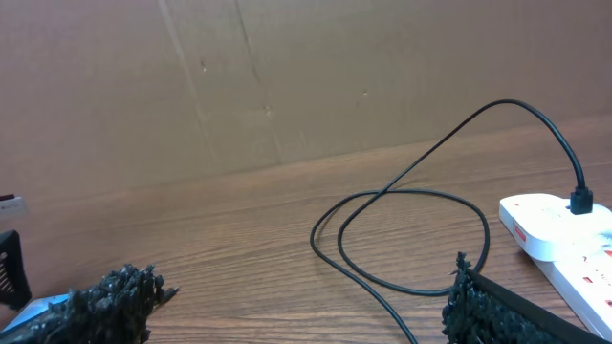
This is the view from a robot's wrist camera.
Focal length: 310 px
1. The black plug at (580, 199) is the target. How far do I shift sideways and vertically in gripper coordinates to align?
229 millimeters right, then 56 millimeters down
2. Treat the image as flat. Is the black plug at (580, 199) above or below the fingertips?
above
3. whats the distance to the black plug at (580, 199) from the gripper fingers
approx. 281 millimeters
